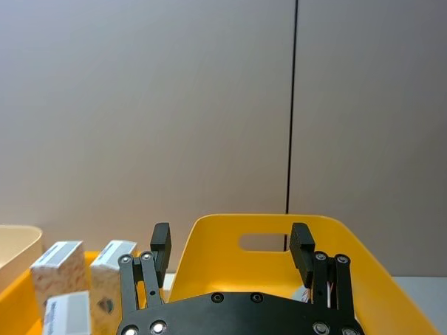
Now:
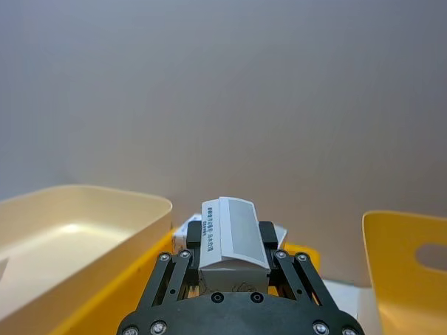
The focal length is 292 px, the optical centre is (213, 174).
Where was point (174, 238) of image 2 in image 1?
[32, 270]
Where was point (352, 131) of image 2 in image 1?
[186, 154]
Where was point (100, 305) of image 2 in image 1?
out of view
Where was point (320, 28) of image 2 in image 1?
[149, 73]
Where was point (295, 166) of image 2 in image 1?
[146, 185]
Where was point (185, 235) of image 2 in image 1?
[41, 264]
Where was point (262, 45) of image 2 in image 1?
[104, 86]
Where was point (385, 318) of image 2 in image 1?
hidden
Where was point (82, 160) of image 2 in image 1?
out of view
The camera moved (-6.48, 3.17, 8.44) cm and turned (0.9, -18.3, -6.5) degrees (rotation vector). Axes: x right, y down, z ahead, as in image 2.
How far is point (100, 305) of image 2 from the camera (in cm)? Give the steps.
Same point in image 1: out of view, so can't triangulate
Depth ≈ 23.6 cm
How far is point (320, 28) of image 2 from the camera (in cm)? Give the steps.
Same point in image 1: (149, 73)
Lens distortion: small
Without the rotation = (149, 73) rotated by (-0.9, 18.3, 6.5) degrees = (255, 78)
Parallax in x = 255 - 320 = -65 px
Pixels from centre = 255 - 213 = 42 px
Depth = (focal length * move right - pixels from centre * move ahead) / parallax = (292 * (-6.48) - 42 * 8.44) / (-65) = (-1892.16 - 354.48) / (-65) = -2246.64 / (-65) = 34.6 cm
